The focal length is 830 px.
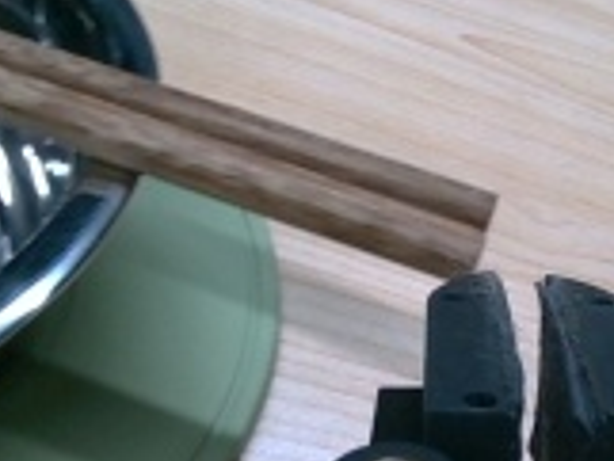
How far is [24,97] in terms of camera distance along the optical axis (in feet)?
0.401

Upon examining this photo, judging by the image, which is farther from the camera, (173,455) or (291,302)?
(291,302)

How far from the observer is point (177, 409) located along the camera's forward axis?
14.9cm

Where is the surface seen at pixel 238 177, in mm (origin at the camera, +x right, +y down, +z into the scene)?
(-8, -7, 113)

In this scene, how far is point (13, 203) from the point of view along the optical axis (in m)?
0.161

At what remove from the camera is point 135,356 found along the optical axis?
15.6 cm

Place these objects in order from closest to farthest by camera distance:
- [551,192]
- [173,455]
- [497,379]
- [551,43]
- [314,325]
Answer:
[497,379], [173,455], [314,325], [551,192], [551,43]

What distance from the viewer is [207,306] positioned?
0.542ft

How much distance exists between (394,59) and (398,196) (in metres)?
0.140

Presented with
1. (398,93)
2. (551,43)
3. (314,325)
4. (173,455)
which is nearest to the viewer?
(173,455)

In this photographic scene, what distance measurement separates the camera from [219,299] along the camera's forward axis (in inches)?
6.55

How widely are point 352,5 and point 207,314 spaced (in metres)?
0.126

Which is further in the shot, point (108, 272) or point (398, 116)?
point (398, 116)

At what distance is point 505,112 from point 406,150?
3.4cm

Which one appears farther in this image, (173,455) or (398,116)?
(398,116)

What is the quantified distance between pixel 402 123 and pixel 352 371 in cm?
7.9

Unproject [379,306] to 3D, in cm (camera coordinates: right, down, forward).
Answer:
(1.6, 1.6, 17.4)

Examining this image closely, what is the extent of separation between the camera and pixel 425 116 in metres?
0.220

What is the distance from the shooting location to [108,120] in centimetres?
11.9

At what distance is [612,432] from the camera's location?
7.0 centimetres

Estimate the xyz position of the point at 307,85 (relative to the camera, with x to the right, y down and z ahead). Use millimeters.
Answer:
(1, -37, 225)

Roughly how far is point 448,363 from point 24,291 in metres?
0.053

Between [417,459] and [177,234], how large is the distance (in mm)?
114
